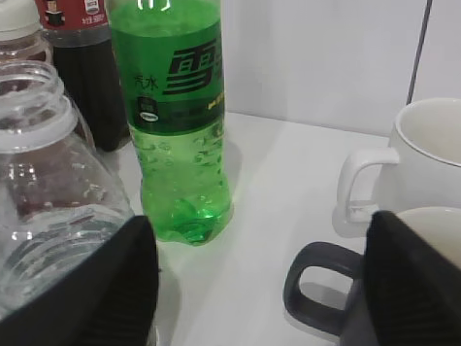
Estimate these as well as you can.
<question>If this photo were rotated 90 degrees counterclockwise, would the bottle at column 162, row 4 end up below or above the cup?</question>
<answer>below</answer>
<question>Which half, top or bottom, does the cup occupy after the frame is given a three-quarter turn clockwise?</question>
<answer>top</answer>
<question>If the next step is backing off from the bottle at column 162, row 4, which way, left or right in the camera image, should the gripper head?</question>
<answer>right</answer>
